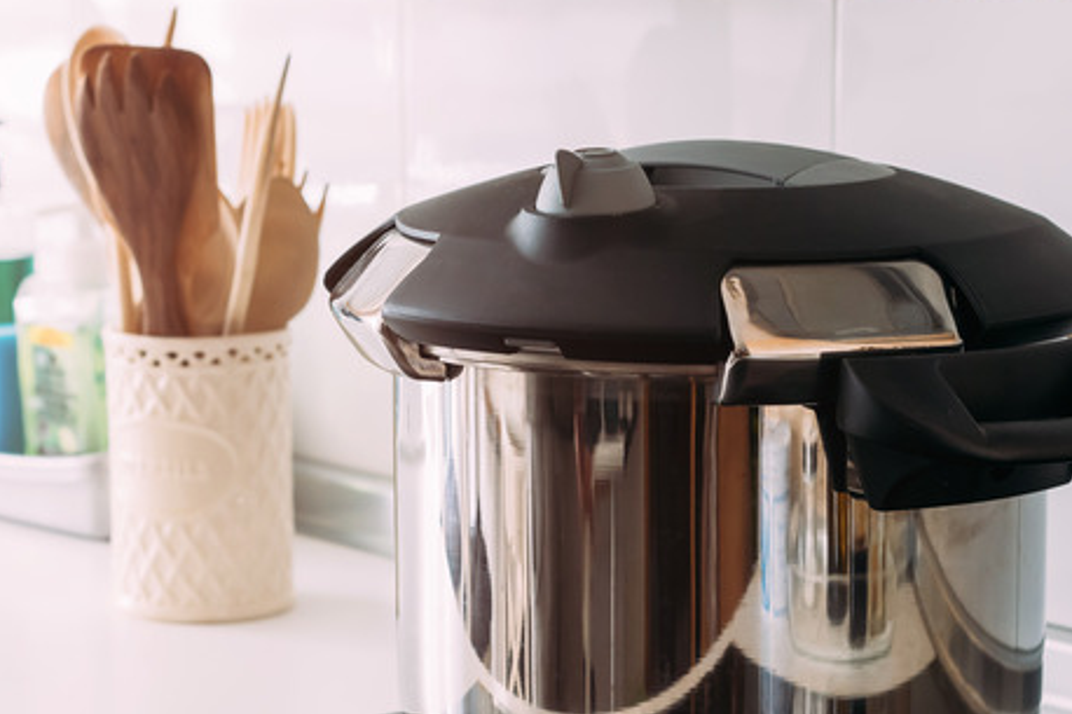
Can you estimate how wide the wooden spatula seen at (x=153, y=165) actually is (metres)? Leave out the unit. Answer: 0.06
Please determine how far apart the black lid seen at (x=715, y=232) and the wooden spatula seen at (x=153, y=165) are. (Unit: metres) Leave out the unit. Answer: 0.51
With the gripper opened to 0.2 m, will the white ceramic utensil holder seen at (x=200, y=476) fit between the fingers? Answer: Yes
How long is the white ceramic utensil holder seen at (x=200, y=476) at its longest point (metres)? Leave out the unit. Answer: 0.15
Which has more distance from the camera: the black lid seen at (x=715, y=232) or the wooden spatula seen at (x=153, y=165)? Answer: wooden spatula
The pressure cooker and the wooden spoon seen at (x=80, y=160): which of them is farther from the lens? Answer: wooden spoon
